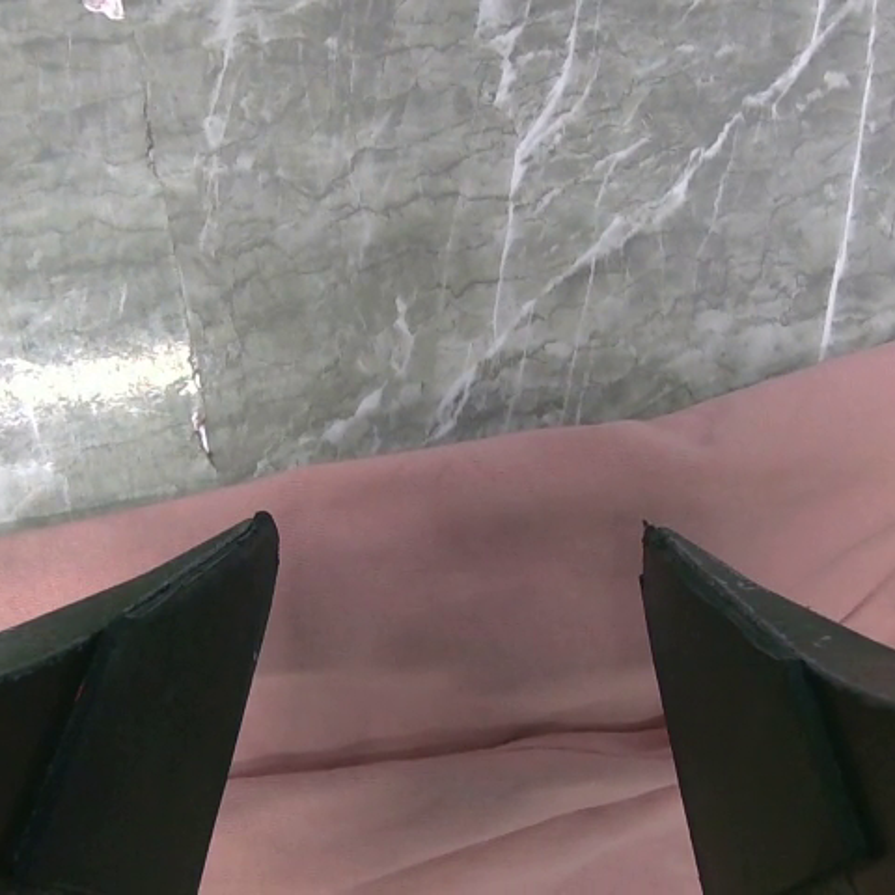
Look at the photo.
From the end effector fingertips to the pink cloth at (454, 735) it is 6.2 cm.
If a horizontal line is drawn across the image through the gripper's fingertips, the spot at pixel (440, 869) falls below it.
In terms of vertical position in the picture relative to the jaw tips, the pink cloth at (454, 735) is further down.
